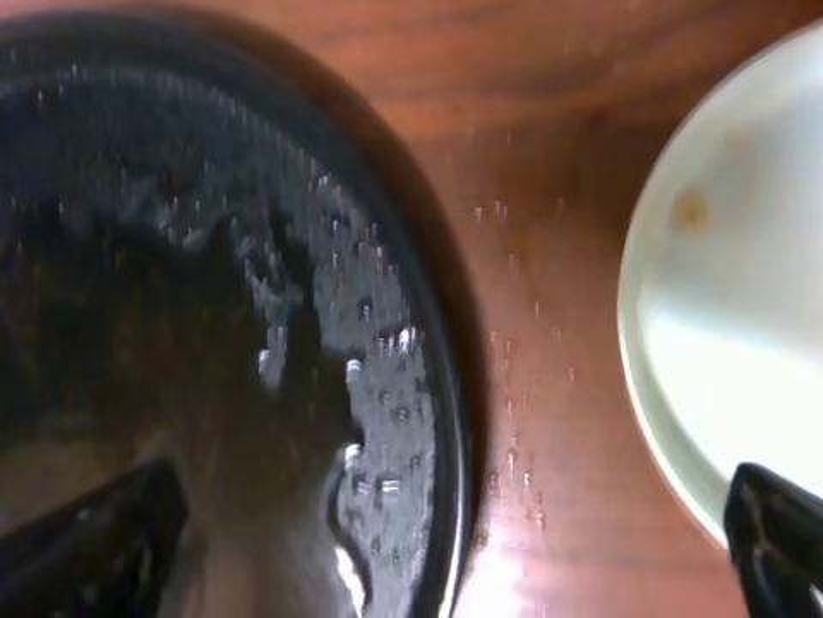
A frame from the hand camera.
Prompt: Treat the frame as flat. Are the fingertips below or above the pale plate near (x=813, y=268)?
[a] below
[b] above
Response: [a] below

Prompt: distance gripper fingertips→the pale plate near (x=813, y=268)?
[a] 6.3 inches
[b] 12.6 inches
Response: [a] 6.3 inches

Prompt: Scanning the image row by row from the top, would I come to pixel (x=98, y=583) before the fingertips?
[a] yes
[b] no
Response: [b] no

